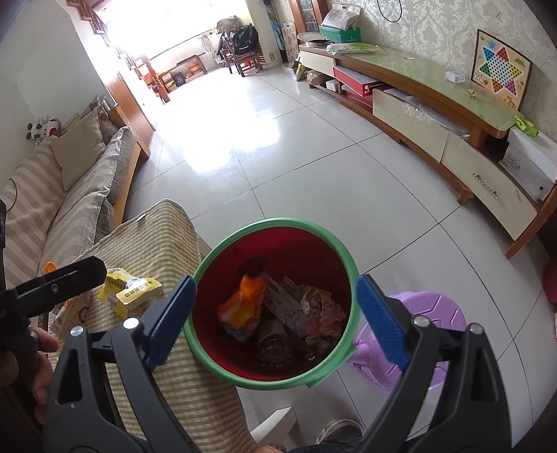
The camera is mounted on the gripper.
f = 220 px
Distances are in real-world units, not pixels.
Tell me how far it is between the spot at column 248, row 236 and the spot at column 268, row 360. Answer: 8.4 inches
So which is further, the spot at column 248, row 236 or the spot at column 334, row 359? Answer: the spot at column 248, row 236
Please give distance of the spot at column 303, row 82 from the spot at column 334, row 359. Answer: 84.4 inches
Estimate the real-world distance between the spot at column 139, row 223 and the spot at column 122, row 123. Answer: 62.4 inches
what depth is the spot at column 190, row 205 at Answer: 43.1 inches
